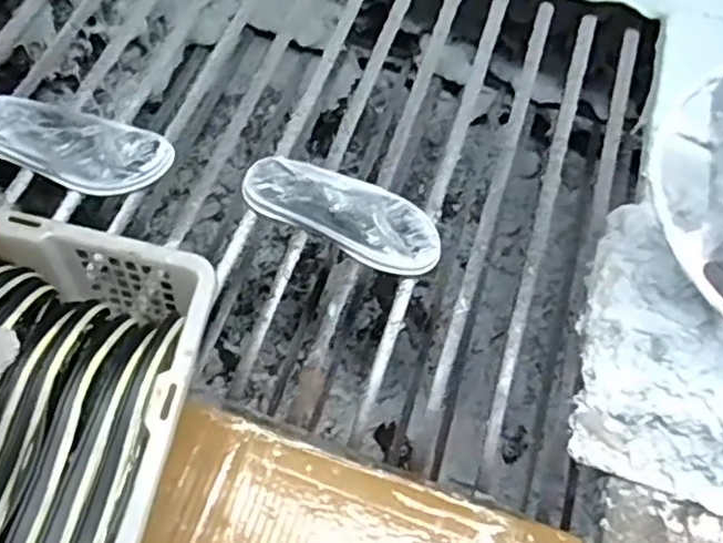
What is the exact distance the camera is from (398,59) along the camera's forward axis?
1.456 m

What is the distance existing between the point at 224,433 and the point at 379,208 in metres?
0.301

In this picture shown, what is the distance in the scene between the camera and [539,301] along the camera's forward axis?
1.456 metres

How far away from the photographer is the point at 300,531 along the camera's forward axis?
61.4cm

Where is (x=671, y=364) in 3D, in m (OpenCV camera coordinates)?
(0.277, 0.083, 0.639)

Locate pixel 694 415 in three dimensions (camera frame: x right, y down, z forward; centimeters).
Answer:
(28.9, 12.4, 62.0)

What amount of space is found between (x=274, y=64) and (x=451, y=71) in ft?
1.139

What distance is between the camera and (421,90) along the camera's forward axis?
0.959 metres

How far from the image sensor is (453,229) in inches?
54.03

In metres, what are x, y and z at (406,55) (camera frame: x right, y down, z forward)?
(0.092, -0.440, 1.437)

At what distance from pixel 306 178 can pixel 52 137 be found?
30.2cm

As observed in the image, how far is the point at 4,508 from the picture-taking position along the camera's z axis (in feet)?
1.452

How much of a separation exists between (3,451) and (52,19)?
75.5 centimetres

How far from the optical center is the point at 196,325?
0.513 meters

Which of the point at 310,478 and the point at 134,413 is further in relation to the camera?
the point at 310,478

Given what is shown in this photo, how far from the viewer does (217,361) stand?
1.309 m

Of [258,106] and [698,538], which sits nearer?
[698,538]

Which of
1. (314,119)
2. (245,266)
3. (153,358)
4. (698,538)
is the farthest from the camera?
(314,119)

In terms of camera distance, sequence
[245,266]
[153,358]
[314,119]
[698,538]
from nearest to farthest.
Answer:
[153,358] → [698,538] → [245,266] → [314,119]

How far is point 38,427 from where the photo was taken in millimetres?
472

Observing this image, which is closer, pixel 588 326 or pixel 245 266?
pixel 588 326

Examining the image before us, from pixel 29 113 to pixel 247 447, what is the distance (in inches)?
19.13

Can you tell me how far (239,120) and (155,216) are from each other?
0.255 m
